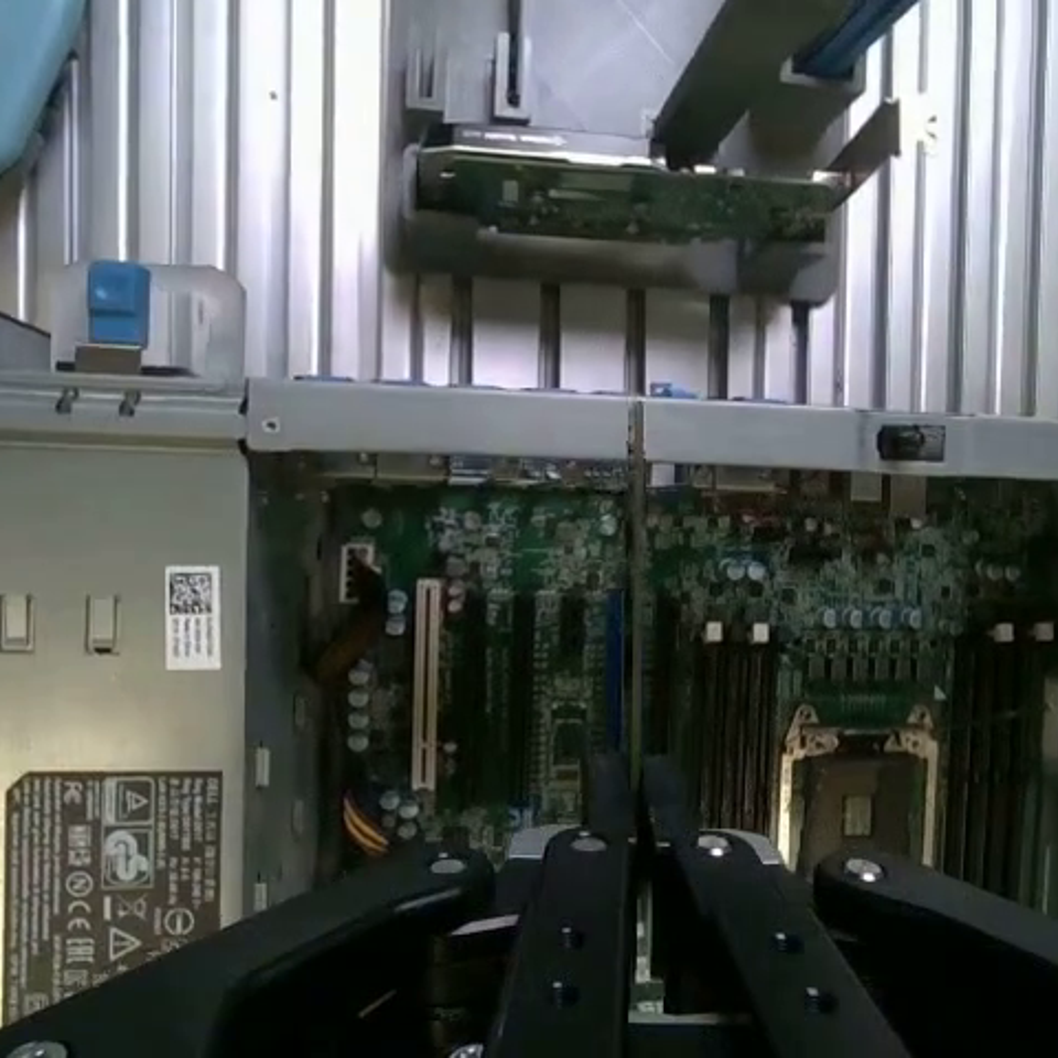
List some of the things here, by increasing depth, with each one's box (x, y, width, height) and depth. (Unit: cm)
- black plastic bracket: [652, 0, 197, 168], 29.5 cm
- green expansion card: [417, 126, 436, 119], 31.8 cm
- green motherboard: [324, 474, 721, 388], 38.5 cm

